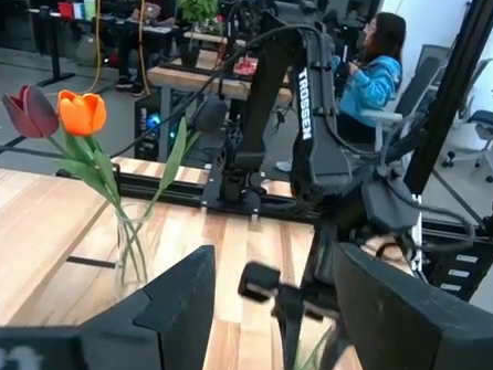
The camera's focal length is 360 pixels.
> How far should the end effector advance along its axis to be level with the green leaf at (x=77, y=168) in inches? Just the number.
10.5
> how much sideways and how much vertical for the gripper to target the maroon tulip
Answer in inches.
left by 7.9 / up by 0.8
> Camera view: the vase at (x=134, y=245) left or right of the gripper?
left
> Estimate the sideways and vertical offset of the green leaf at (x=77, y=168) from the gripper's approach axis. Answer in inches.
left by 7.4 / down by 1.7
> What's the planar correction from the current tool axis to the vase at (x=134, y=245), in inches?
left by 6.7 / down by 7.1
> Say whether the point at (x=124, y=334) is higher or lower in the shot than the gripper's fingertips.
lower
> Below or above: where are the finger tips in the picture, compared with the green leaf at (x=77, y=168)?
below
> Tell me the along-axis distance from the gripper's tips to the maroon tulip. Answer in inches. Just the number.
8.9
